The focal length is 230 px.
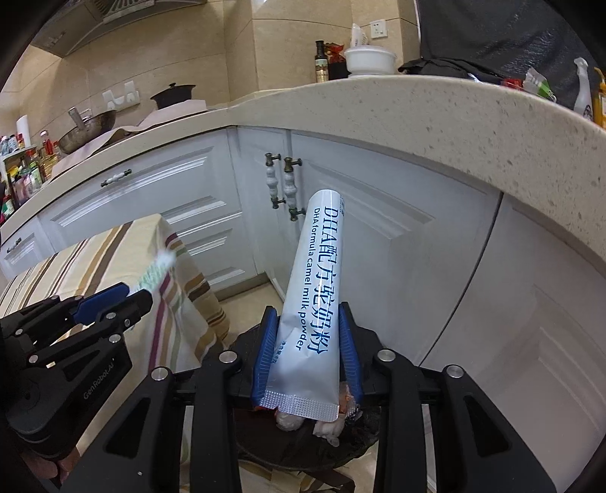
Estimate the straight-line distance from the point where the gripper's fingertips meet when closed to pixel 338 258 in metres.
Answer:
0.038

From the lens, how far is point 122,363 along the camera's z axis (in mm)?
72

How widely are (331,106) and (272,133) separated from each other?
0.246m

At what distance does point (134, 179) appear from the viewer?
0.555 metres

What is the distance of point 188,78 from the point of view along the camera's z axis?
0.826m

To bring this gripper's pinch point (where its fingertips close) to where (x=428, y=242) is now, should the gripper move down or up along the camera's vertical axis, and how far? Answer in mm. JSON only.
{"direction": "up", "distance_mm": 48}

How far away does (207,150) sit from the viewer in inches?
25.17

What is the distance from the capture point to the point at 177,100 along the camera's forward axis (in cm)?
66.5

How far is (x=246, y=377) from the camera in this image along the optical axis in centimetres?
6.9

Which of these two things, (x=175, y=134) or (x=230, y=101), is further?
(x=230, y=101)

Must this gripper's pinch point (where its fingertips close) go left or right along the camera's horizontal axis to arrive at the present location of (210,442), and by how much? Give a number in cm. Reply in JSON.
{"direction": "left", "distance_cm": 2.5}

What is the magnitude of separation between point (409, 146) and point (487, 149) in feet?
0.200

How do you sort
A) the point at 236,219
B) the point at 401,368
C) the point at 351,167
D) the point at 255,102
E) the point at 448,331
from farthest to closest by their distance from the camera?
the point at 236,219 > the point at 255,102 > the point at 351,167 > the point at 448,331 > the point at 401,368

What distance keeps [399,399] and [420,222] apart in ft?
0.591

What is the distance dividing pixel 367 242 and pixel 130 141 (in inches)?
27.53

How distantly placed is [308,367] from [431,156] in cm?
14.7

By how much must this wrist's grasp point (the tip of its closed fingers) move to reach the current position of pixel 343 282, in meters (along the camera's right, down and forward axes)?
(0.061, 0.009, 0.254)

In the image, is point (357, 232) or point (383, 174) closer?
point (383, 174)

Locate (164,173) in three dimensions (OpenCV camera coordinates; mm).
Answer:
(-447, -257, 603)

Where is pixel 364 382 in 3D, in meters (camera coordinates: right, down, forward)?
(0.019, 0.041, 0.066)

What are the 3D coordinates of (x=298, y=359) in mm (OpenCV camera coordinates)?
(-4, 47, 98)

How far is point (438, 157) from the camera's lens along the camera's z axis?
4.91 inches

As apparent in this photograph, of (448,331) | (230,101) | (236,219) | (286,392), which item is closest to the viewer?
(286,392)

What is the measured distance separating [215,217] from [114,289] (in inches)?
27.27

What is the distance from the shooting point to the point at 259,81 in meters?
0.640

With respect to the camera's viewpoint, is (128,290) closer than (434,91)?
No

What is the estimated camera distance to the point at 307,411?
8.6 centimetres
